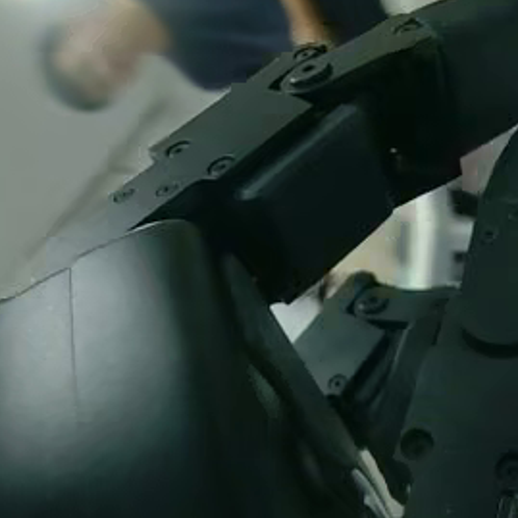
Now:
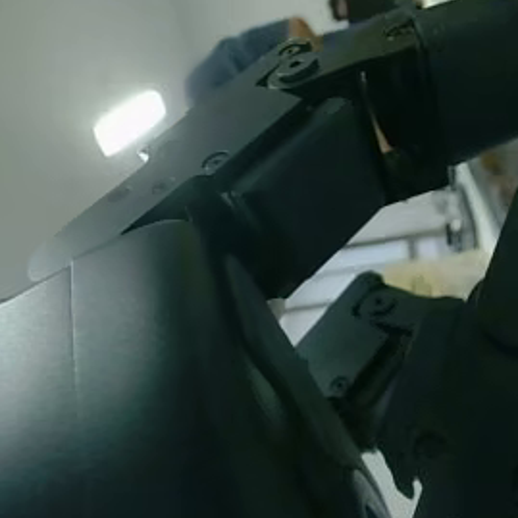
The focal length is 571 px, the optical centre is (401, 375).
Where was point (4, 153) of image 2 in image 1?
out of view
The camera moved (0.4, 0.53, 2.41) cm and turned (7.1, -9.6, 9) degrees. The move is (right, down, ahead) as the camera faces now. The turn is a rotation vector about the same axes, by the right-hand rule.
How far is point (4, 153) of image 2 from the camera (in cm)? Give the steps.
Match in image 1: out of view, so can't triangulate
Depth: about 245.9 cm
